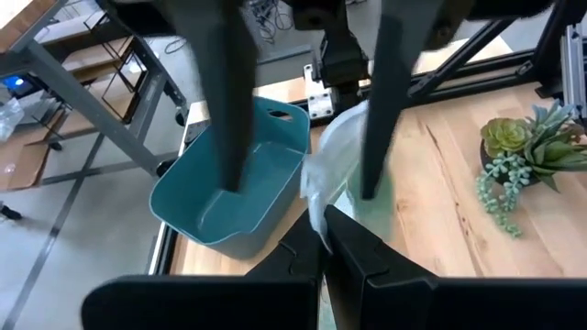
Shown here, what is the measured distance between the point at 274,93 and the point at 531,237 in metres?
0.587

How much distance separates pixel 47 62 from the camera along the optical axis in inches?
41.44

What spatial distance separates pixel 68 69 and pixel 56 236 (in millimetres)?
1036

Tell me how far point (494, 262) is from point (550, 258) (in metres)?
0.068

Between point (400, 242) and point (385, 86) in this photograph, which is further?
point (400, 242)

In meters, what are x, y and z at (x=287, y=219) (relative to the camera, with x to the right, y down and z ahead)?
(-0.014, 0.093, 0.535)

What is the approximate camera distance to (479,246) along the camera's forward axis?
1.404 feet

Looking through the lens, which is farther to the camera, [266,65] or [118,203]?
[266,65]

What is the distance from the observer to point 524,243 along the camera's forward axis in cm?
41.5

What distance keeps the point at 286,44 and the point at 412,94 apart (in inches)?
82.42

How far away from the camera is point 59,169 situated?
2.266m

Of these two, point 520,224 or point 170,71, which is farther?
point 170,71

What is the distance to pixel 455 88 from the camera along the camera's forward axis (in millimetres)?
596

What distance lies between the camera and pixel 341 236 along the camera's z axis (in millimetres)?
78

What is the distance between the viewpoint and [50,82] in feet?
3.624

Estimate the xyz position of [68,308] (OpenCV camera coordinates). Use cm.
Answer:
(-116.2, 72.0, 150.5)

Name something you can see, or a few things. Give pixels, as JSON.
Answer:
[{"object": "clear plastic bag", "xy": [332, 165]}]

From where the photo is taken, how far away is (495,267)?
0.407 meters
